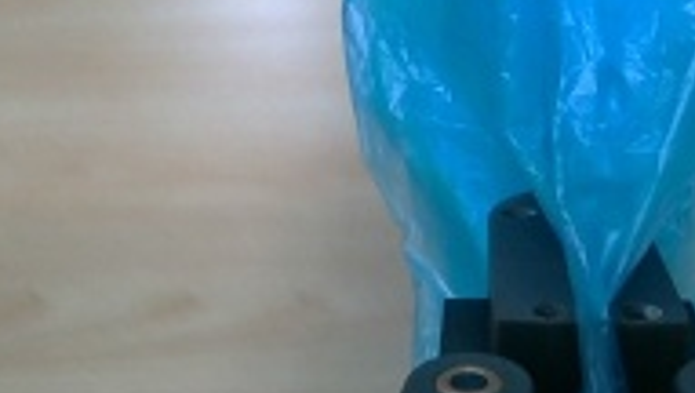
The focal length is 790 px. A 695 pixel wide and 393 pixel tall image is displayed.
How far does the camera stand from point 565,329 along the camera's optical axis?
0.079 m

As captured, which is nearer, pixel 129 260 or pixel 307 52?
pixel 129 260

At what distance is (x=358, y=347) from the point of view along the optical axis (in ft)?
0.694

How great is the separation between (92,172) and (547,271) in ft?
0.794

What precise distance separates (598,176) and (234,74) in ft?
0.849

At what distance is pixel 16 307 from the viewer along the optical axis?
256 mm

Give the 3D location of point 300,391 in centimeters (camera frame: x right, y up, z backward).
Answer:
(-1.1, -5.0, -20.6)

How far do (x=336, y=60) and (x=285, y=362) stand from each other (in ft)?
0.495

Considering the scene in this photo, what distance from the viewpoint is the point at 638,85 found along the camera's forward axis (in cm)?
9.5

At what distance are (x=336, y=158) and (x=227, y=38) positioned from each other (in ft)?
0.367

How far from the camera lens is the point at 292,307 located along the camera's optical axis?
0.228 meters

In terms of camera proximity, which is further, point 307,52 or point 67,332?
point 307,52

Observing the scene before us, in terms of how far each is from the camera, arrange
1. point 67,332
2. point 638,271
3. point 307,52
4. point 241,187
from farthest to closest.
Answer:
1. point 307,52
2. point 241,187
3. point 67,332
4. point 638,271

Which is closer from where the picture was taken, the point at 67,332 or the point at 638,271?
the point at 638,271

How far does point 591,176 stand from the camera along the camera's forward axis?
93 millimetres

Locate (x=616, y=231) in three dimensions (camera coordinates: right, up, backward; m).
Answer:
(0.032, -0.004, -0.090)

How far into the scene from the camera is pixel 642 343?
78 millimetres

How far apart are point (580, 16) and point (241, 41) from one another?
266mm

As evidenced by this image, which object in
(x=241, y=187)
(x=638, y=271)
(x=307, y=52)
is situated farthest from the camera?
(x=307, y=52)

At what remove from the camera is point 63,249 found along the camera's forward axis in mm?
272

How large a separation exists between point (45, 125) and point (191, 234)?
0.348 feet

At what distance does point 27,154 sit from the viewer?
32.2 cm

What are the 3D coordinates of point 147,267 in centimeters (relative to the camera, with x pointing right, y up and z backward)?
(-5.9, -2.2, -25.6)
